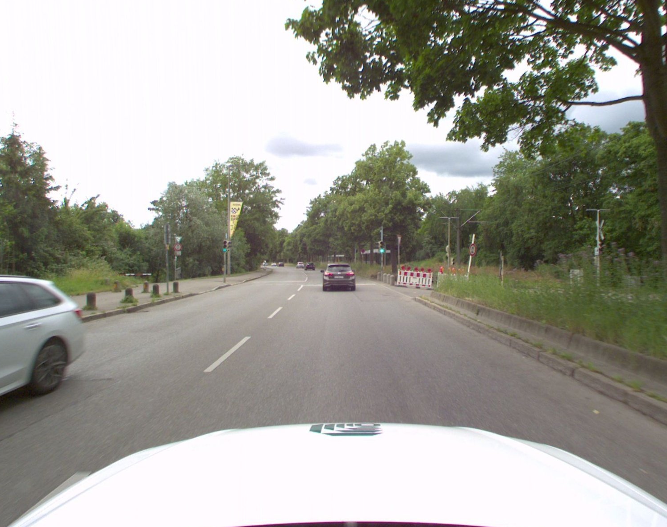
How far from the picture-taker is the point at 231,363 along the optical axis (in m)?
6.75

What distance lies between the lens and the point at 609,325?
6064mm

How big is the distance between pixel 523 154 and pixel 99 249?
2685cm

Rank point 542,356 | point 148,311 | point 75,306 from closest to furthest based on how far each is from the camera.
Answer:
point 75,306
point 542,356
point 148,311

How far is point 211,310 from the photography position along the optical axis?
14.2 m

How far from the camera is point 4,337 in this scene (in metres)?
4.55

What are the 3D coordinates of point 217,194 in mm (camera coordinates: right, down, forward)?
(-17847, -10455, 66615)

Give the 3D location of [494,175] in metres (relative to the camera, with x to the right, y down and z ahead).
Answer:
(19.86, -10.73, 53.02)

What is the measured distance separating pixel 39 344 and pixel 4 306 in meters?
0.56

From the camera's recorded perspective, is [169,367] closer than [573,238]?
Yes

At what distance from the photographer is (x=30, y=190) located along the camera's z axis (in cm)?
2382

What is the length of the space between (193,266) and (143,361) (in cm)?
4143

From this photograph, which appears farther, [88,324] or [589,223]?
[589,223]

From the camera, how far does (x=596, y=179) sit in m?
38.8

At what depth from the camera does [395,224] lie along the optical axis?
34891 millimetres

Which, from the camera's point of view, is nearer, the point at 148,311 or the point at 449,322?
the point at 449,322

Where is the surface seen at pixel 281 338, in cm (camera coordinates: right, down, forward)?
(-107, 149, 884)

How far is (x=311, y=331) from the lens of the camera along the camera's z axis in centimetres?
964

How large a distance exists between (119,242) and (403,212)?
27.8m

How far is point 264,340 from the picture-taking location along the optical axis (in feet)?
28.1

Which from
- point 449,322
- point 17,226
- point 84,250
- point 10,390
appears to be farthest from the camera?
point 84,250

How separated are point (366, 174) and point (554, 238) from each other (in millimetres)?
20539

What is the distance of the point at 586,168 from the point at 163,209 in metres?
41.6
